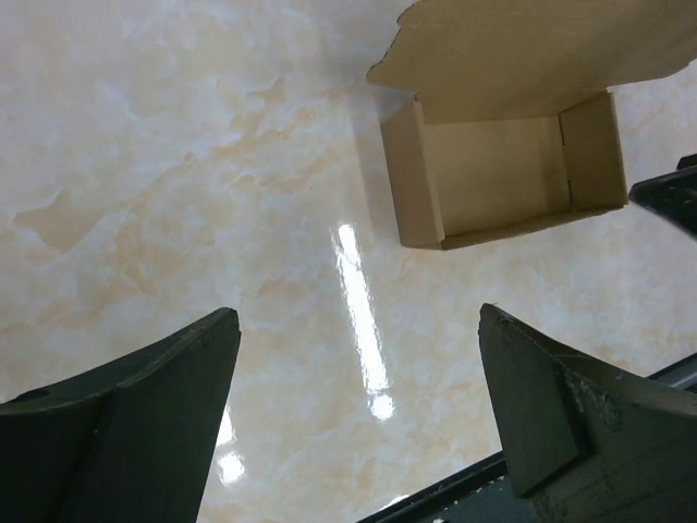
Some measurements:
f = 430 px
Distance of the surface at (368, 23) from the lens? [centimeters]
It's roughly 30.8 centimeters from the lens.
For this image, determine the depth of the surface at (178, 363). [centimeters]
I'd estimate 9.9 centimeters.
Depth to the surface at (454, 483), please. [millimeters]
About 333 millimeters.
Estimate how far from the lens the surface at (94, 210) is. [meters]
Depth: 0.242 meters.
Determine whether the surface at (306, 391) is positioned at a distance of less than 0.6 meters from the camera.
yes
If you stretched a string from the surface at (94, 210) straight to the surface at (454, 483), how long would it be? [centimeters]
They're about 31.9 centimeters apart.
